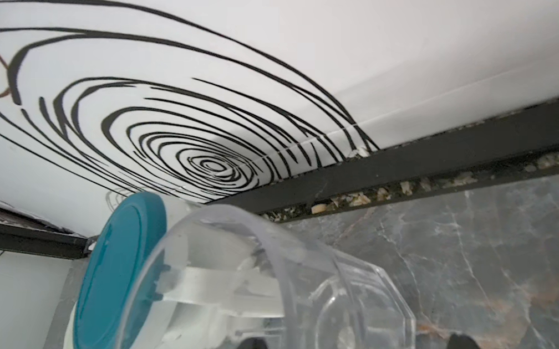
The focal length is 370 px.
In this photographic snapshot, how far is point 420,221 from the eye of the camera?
17.1cm

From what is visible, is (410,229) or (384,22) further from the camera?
(410,229)

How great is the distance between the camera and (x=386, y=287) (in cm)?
17.3

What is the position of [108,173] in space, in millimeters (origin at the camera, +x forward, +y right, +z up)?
(397, -156, 4)

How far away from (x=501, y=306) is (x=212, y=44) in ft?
0.548

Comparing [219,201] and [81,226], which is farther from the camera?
[81,226]

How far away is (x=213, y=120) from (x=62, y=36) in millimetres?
87

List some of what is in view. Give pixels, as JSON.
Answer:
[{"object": "tall clear tumbler", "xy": [296, 330]}]

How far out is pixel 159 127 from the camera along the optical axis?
28.5cm

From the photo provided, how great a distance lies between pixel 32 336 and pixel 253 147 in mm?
532

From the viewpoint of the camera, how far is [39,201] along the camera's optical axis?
0.550 meters

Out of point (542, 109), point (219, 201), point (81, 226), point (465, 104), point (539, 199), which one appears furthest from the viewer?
point (81, 226)

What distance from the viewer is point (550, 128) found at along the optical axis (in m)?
0.146

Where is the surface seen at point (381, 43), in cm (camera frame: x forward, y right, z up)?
(15.5, 4.5, 5.4)

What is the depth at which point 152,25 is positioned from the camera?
184 mm

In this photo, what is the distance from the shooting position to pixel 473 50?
5.64 inches

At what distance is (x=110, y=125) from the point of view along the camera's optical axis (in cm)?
30.0

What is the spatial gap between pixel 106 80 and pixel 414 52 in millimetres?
181
